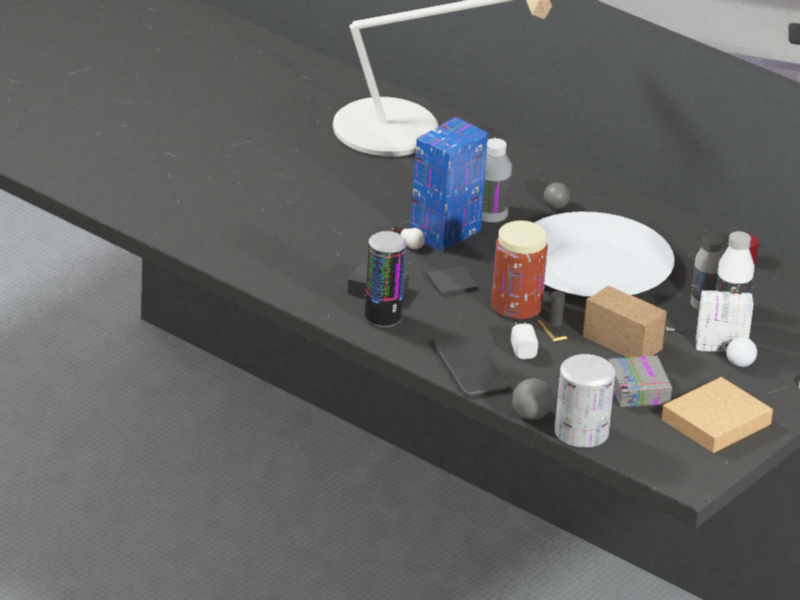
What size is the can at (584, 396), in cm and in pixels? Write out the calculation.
Actual span ≈ 12.7 cm
Edge pixels: (580, 447), (589, 355)
Span in the image = √((589 - 580)² + (447 - 355)²) = 92 px
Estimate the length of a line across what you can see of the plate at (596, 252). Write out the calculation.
Actual span ≈ 18.4 cm
Edge pixels: (547, 254), (671, 251)
Span in the image = √((671 - 547)² + (254 - 251)²) = 124 px
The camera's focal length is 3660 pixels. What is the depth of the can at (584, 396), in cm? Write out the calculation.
Distance from the camera = focal length × actual span / span in the image = 3660 × 12.7 / 92 = 505.2 cm
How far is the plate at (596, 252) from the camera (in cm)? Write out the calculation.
Distance from the camera = focal length × actual span / span in the image = 3660 × 18.4 / 124 = 543.1 cm
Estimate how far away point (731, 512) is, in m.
6.057
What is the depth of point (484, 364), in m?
5.160
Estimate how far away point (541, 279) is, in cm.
525.2
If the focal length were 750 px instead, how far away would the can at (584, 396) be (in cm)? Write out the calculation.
Distance from the camera = focal length × actual span / span in the image = 750 × 12.7 / 92 = 103.5 cm
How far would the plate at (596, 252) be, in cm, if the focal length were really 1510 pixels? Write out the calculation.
Distance from the camera = focal length × actual span / span in the image = 1510 × 18.4 / 124 = 224.1 cm
